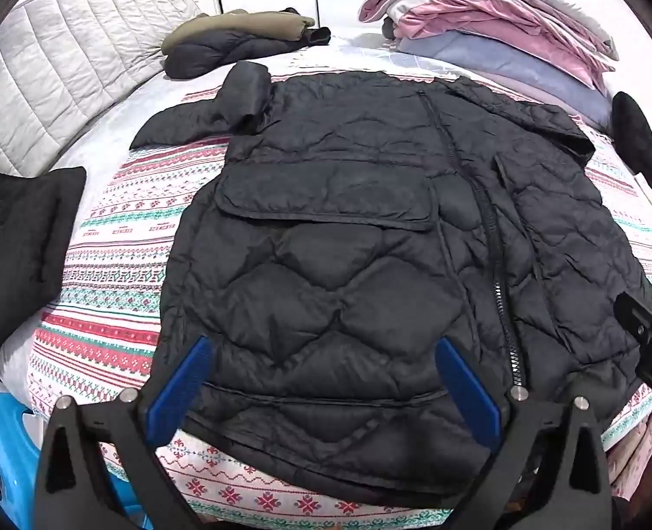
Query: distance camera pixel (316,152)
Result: That's 0.296 meters.
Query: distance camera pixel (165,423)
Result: That's 0.063 meters.
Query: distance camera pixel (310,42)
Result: That's 0.632 meters.
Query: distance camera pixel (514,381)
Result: That's 0.151 meters.
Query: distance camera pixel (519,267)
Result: That's 0.198 meters.
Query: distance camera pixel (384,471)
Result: That's 0.124 meters.
